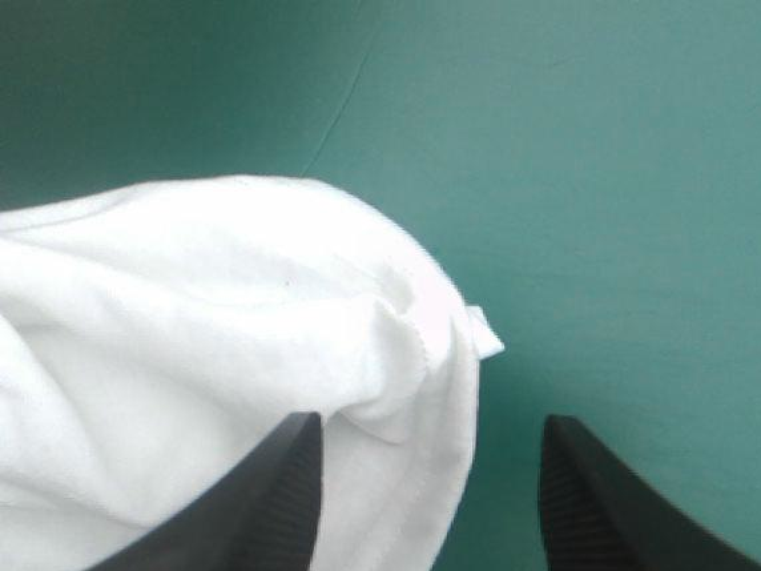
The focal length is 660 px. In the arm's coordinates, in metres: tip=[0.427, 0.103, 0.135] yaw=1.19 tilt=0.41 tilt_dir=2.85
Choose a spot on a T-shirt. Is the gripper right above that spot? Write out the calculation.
T-shirt: at (200, 334)
Spot straight below the gripper: (435, 430)
Gap right in the image ≈ -0.049 m
Gap up in the image ≈ 0.023 m
Image right, in the arm's axes = (cos(yaw), sin(yaw)) = (cos(1.19), sin(1.19)) = (0.372, 0.928)
Image up, in the arm's axes = (-sin(yaw), cos(yaw)) = (-0.928, 0.372)
Move = gap right × image right + gap up × image up = -0.049 × (0.372, 0.928) + 0.023 × (-0.928, 0.372) = (-0.040, -0.037) m
Target = tip + move = (0.427, 0.103) + (-0.040, -0.037) = (0.387, 0.066) m
Length of the move = √((-0.040)² + (-0.037)²) = 0.054 m
Lined up (within 0.02 m)? 0.054 ≥ 0.02, so no
